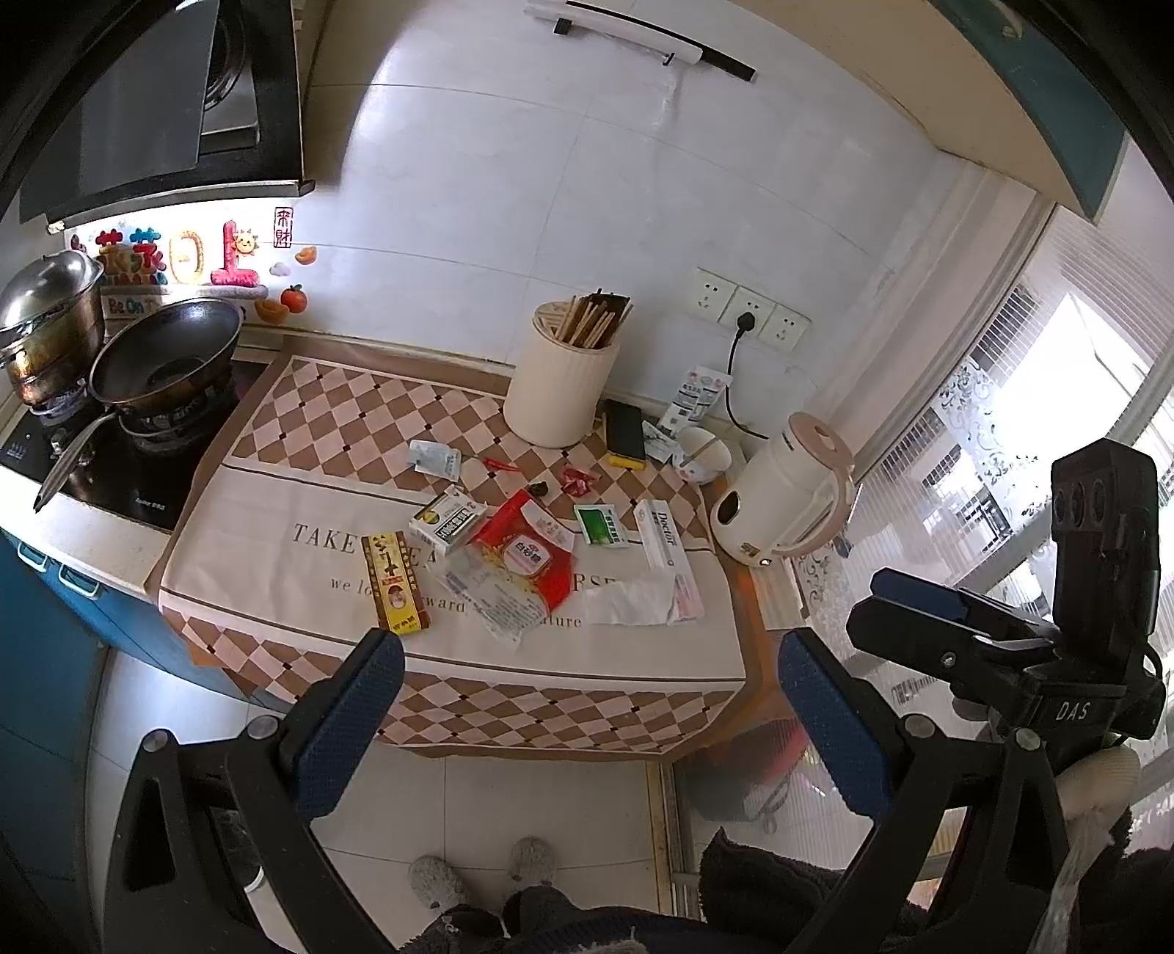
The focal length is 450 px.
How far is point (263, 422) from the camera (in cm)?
57.1
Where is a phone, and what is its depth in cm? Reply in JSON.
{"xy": [624, 434], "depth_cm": 80.6}
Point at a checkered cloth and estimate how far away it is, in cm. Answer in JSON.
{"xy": [308, 566], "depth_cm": 46.6}
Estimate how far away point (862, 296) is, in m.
0.687
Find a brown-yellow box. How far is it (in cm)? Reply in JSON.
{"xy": [394, 584], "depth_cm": 49.3}
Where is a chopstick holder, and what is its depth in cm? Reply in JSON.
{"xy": [561, 382], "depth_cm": 65.5}
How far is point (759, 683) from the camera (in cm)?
58.5
